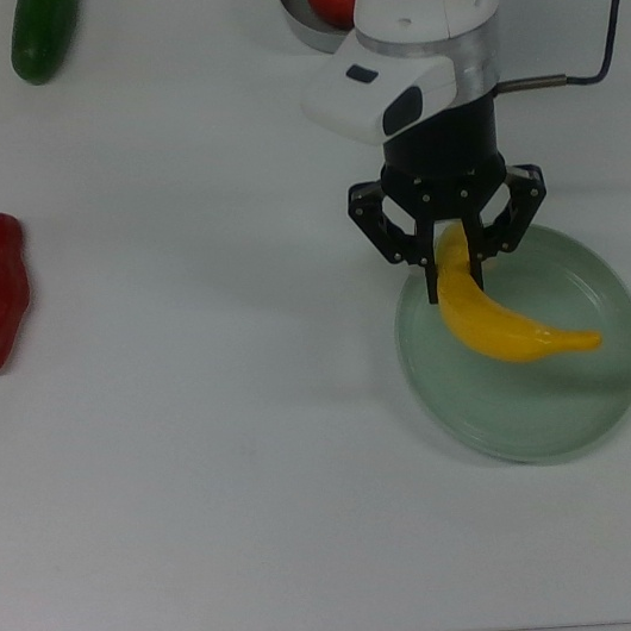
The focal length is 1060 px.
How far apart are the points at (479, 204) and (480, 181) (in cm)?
1.8
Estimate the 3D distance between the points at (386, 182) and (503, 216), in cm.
9.4
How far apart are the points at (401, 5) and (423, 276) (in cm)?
23.1
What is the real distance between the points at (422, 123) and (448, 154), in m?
0.028
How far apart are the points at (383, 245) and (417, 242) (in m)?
0.023
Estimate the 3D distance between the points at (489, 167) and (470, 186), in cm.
1.9
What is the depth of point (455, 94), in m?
0.630
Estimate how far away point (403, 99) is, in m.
0.610
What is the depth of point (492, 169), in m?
0.700
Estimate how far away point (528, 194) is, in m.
0.709
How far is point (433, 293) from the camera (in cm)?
76.5
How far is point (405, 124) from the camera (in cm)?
62.1
